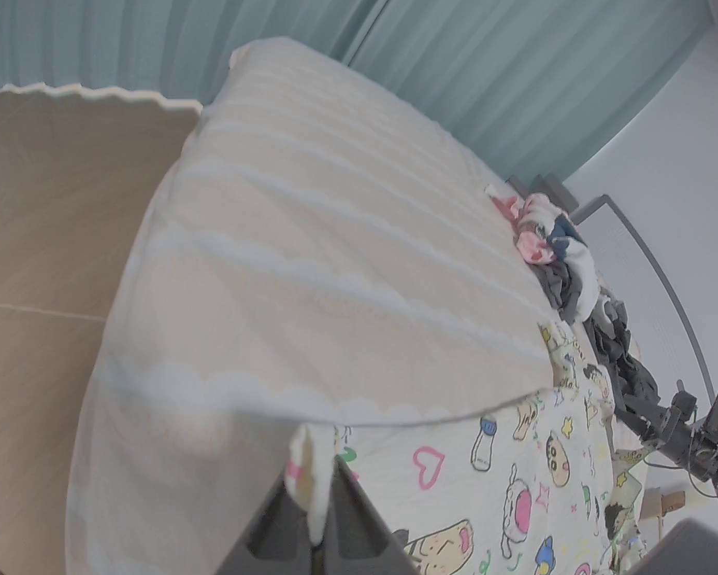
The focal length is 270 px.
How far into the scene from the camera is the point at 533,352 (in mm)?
280

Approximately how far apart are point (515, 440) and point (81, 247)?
79.1 cm

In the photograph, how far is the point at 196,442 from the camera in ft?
0.249

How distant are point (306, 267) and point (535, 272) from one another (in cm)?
50.0

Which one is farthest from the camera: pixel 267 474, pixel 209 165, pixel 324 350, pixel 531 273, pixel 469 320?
pixel 531 273

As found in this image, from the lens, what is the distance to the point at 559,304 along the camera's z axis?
462mm

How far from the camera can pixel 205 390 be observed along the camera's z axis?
3.47 inches

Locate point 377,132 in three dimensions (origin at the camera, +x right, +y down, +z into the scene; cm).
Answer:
(3.6, -24.6, 40.3)

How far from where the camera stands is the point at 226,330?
0.350 ft

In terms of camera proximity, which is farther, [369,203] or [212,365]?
[369,203]

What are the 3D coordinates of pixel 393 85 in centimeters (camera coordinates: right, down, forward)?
(17.9, -89.7, 106.2)

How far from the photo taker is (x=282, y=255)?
149 mm

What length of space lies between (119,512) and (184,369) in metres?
0.061

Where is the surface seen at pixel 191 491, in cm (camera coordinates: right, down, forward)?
(-5.6, 7.0, 6.5)

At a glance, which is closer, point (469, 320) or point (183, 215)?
point (183, 215)

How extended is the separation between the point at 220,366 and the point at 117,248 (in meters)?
0.625

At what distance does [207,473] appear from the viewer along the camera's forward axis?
71mm

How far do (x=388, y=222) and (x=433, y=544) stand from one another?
228mm

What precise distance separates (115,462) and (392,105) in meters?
0.843

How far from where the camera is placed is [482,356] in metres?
0.208

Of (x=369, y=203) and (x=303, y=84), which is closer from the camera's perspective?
(x=369, y=203)

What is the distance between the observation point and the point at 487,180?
798 mm

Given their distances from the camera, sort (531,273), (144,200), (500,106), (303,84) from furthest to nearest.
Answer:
(500,106) → (144,200) → (531,273) → (303,84)
